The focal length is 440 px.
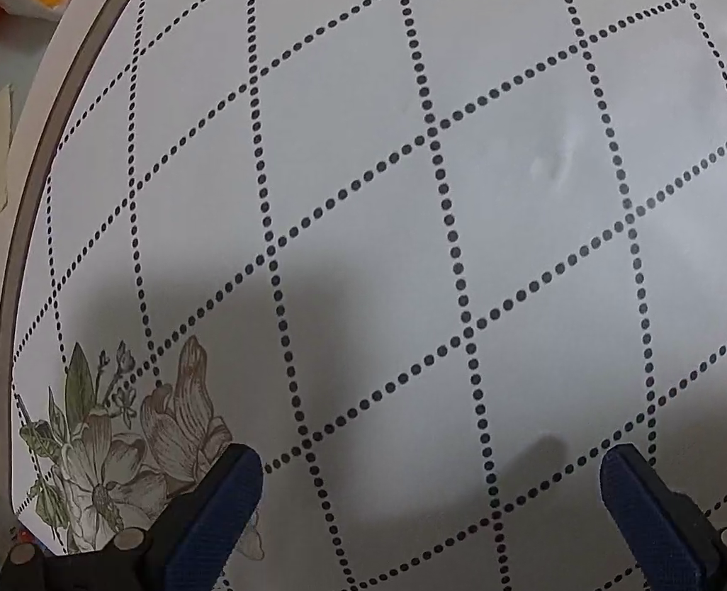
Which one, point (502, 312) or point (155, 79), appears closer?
point (502, 312)

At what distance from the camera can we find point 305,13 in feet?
0.43

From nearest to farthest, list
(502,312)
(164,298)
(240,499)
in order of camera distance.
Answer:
(240,499), (502,312), (164,298)

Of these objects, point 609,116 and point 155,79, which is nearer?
point 609,116

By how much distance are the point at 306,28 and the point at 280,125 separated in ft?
0.12

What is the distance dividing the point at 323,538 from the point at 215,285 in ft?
0.31

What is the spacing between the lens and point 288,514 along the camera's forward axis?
13.8cm

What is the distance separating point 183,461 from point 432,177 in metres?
0.13

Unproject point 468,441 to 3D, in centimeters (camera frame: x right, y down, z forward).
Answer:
(3.1, 4.5, 12.5)

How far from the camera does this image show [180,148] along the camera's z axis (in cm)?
14.2

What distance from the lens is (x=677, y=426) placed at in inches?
4.37

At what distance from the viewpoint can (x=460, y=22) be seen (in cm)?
12.2

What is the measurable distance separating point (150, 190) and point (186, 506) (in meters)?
0.11

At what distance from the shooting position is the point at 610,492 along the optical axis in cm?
9.7

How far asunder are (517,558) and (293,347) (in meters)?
0.10

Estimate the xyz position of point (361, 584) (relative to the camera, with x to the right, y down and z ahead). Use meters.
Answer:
(-0.004, 0.105, 0.134)

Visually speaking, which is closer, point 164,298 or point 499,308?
point 499,308

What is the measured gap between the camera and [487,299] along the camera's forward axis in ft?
0.40

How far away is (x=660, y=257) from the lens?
0.11m

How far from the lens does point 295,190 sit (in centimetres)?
13.4

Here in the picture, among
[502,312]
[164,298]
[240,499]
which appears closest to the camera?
[240,499]

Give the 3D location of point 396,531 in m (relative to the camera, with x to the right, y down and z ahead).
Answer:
(0.009, 0.079, 0.131)

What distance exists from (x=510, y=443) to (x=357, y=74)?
127 millimetres
